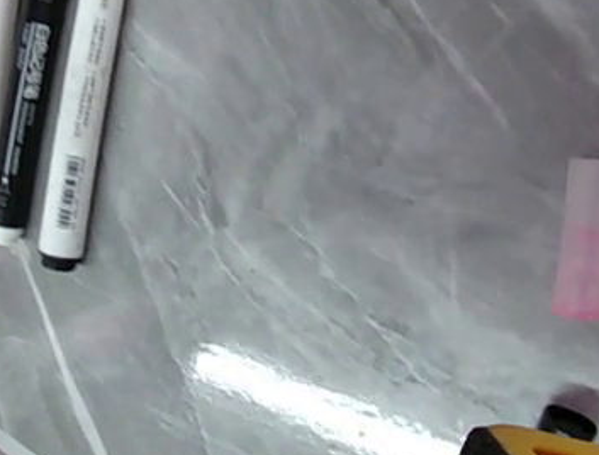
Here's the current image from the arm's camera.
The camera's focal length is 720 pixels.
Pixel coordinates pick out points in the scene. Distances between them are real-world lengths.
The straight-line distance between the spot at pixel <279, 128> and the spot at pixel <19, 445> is 0.171 meters.
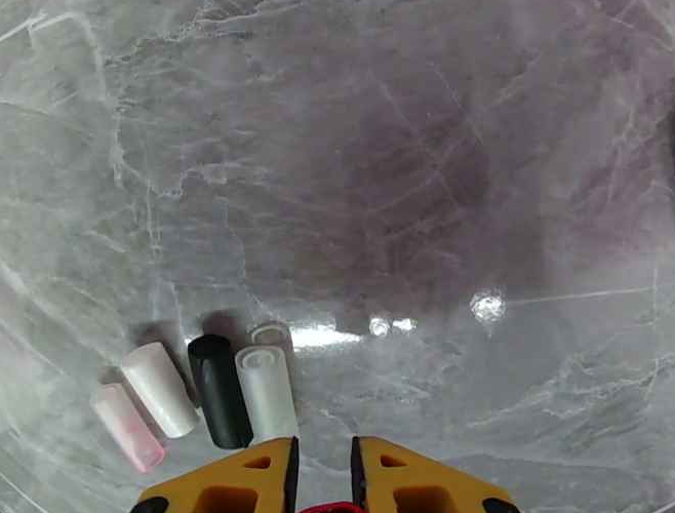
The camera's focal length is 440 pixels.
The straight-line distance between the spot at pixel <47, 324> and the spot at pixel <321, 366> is 0.110 meters.
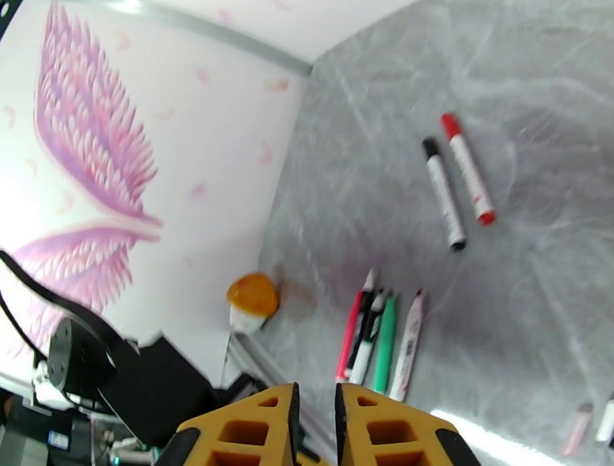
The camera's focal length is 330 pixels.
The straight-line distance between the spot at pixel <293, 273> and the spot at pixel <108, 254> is 0.444 meters.
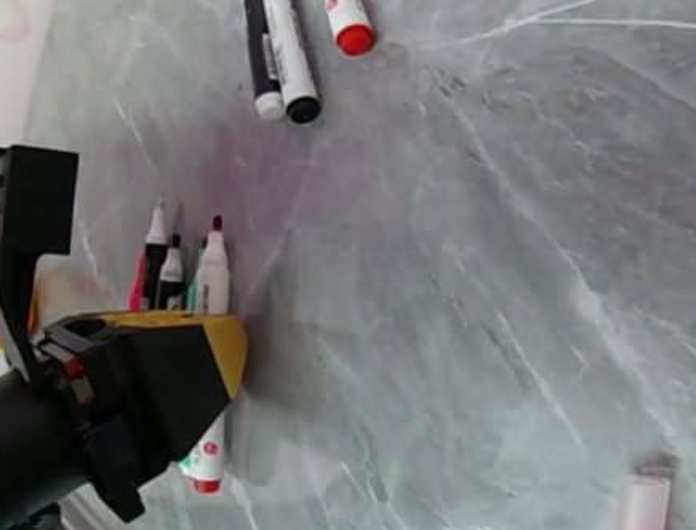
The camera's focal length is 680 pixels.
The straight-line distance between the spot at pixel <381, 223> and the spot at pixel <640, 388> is 0.123 meters.
